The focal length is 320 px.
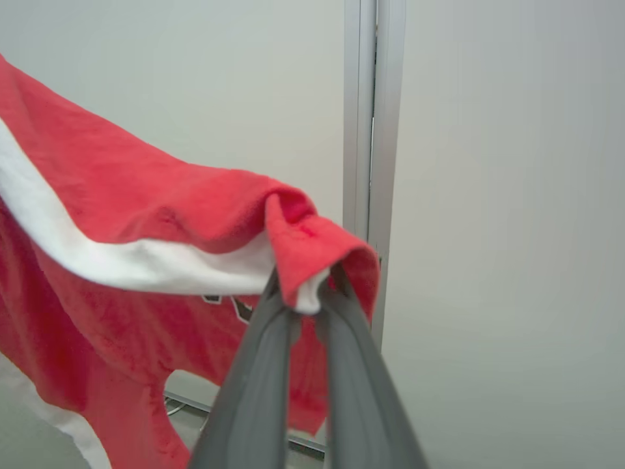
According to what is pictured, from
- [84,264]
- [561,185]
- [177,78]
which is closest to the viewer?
[84,264]

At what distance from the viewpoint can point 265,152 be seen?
49.0 cm

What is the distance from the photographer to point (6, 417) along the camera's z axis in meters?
0.39

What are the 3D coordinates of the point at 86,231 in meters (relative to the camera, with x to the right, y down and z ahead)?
(-0.101, -0.001, 0.142)

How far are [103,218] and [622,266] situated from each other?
0.53m

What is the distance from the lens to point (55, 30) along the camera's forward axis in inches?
21.79

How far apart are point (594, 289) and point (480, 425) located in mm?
281

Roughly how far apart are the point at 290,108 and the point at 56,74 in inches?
19.04

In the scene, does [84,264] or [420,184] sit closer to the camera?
[84,264]

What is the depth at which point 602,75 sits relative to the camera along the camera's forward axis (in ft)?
1.06

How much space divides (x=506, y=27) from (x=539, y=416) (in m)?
0.53

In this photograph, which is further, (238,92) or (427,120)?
(238,92)

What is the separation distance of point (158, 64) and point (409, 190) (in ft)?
1.44

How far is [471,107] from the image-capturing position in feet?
1.24

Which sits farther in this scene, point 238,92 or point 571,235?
point 238,92

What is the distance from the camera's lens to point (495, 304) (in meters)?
0.44

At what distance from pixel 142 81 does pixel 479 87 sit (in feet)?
1.67

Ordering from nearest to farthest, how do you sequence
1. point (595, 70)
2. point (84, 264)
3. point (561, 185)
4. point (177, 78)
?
point (84, 264)
point (595, 70)
point (561, 185)
point (177, 78)

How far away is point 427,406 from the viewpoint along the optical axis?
0.54 m

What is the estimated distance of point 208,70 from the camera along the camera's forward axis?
0.48 m

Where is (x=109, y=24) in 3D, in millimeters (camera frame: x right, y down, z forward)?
(-335, -347, 512)

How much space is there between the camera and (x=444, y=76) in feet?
1.24

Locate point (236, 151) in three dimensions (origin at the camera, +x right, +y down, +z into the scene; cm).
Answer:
(-12.0, -13.2, 50.6)
